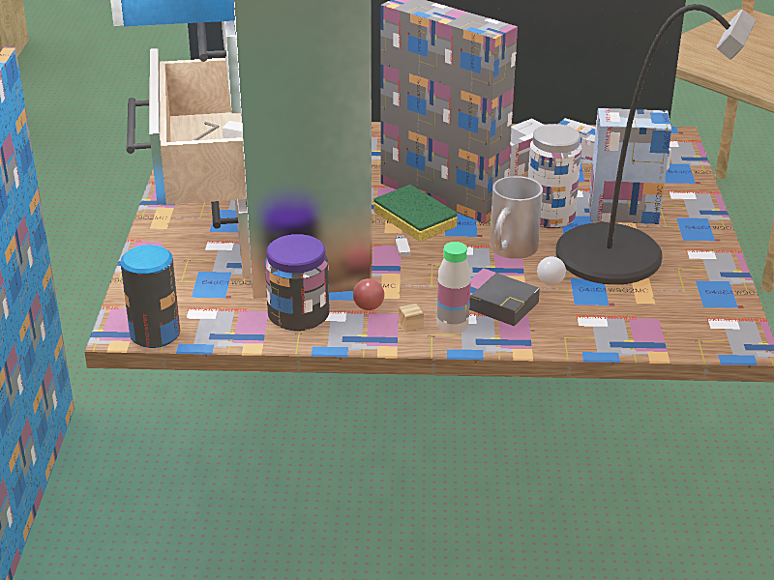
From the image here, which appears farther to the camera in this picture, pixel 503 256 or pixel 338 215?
pixel 503 256

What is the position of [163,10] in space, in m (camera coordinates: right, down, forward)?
(-0.271, -0.339, 1.598)

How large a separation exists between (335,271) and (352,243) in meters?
0.05

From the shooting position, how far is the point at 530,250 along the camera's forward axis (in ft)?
6.24

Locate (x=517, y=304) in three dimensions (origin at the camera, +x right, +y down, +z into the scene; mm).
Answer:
(173, 19, 1759)

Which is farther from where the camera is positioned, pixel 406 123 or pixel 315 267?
pixel 406 123

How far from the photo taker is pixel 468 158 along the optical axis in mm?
1945

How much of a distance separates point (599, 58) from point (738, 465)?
0.82m

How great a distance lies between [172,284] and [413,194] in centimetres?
47.0

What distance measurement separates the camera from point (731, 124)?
338.2 centimetres

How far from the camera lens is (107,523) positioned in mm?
2383

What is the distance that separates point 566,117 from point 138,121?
5.216 ft

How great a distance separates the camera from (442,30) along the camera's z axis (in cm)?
187.1

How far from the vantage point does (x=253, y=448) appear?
255.8cm

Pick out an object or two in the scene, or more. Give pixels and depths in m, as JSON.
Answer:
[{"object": "ball", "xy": [551, 271], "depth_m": 1.818}, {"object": "jar", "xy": [297, 282], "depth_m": 1.701}]

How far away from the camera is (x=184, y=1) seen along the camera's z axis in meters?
1.60

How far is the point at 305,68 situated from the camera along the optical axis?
163.8 centimetres
